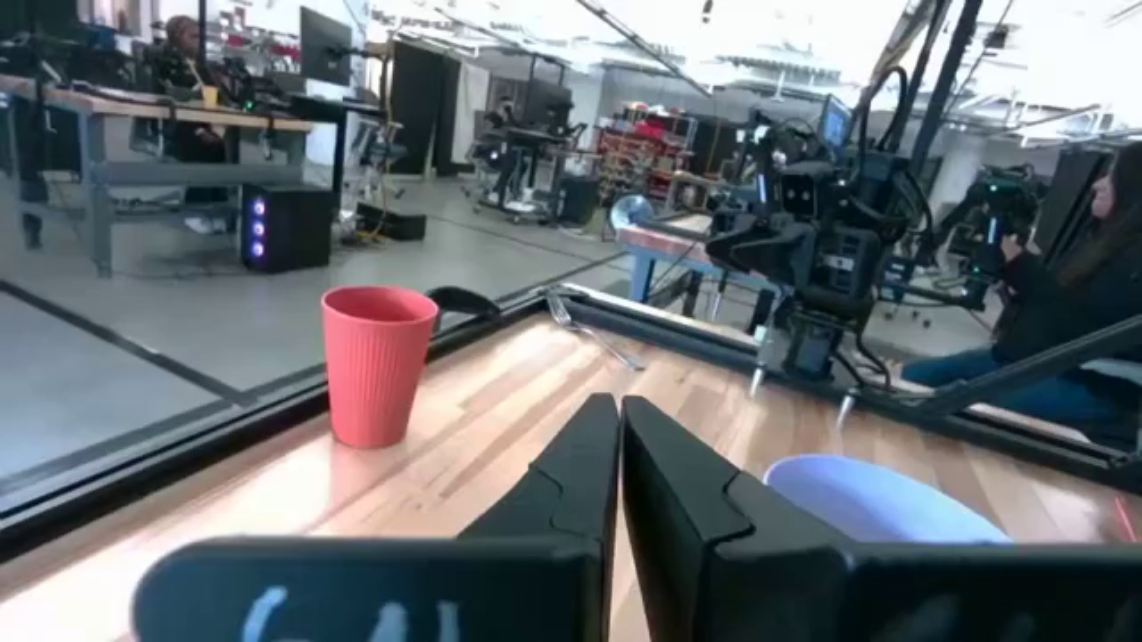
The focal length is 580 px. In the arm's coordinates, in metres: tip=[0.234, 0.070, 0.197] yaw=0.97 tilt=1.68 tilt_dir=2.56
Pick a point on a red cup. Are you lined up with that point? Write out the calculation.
Red cup: at (363, 395)
Spot straight below the gripper: below the image
Error right in the image ≈ -0.142 m
Error up in the image ≈ 0.297 m
Image right, in the arm's axes = (cos(yaw), sin(yaw)) = (cos(0.97), sin(0.97)) = (0.565, 0.825)
Image up, in the arm's axes = (-sin(yaw), cos(yaw)) = (-0.825, 0.565)
Move = error right · image right + error up · image up = -0.142 · (0.565, 0.825) + 0.297 · (-0.825, 0.565) = (-0.325, 0.051) m
Goal = tip + move = (0.234, 0.070) + (-0.325, 0.051) = (-0.091, 0.121) m
Length of the move = √((-0.325)² + 0.051²) = 0.329 m
Lined up (within 0.02 m)? 0.329 ≥ 0.02, so no
